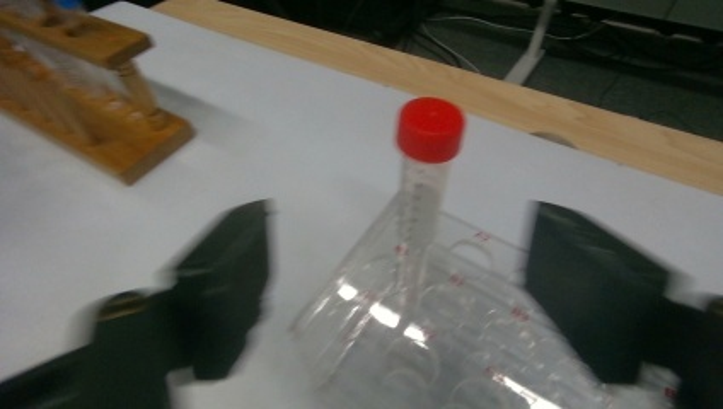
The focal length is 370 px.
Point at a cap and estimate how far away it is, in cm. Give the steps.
Pixel: (430, 130)
Opposite edges: (430, 97), (430, 162)
Span in pixels = 162 − 97 = 65 px
Actual span ≈ 2.1 cm
Distance from the camera = focal length × actual span / span in pixels = 370 × 2.1 / 65 = 12.0 cm
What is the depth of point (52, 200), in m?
0.264
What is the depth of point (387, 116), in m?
0.318
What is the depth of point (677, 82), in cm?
140.7
